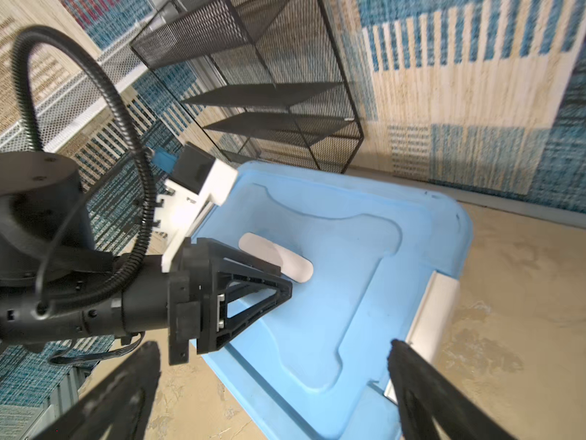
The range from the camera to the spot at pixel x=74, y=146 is 476 millimetres.
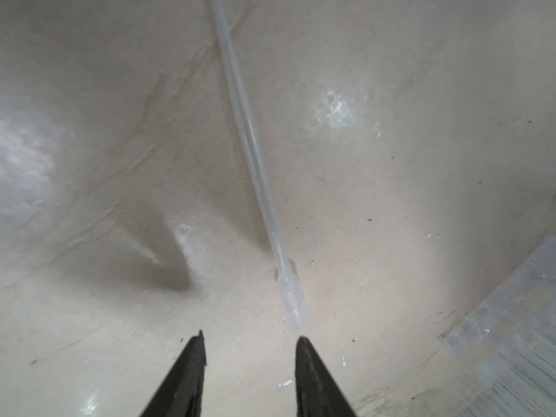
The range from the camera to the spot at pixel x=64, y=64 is 57 millimetres.
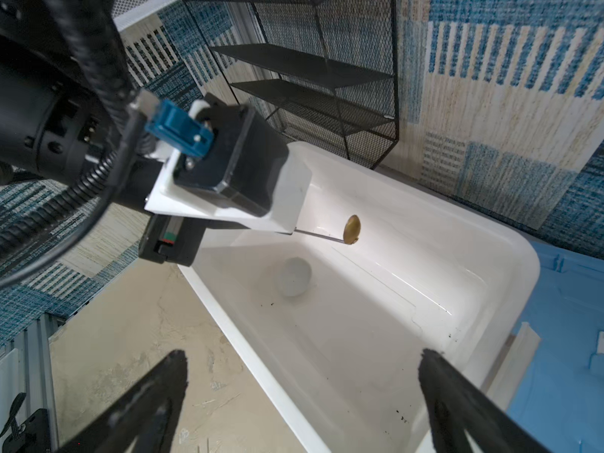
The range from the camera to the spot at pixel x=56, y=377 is 490 millimetres.
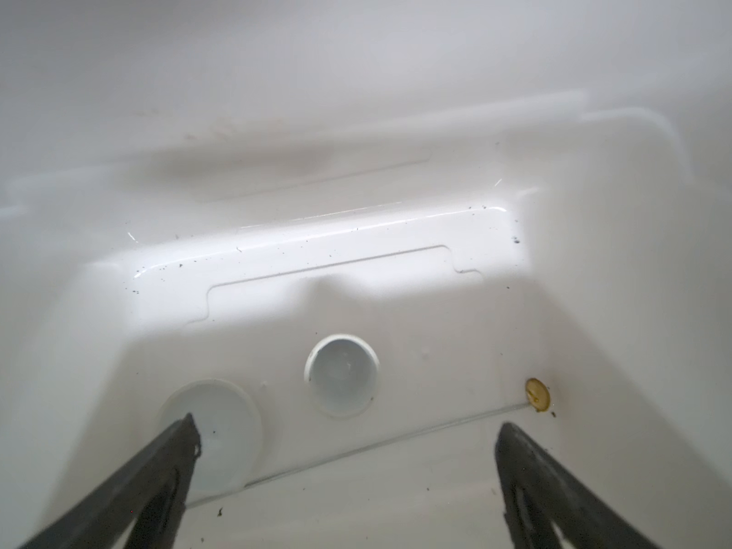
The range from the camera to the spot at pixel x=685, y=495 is 151 millimetres.
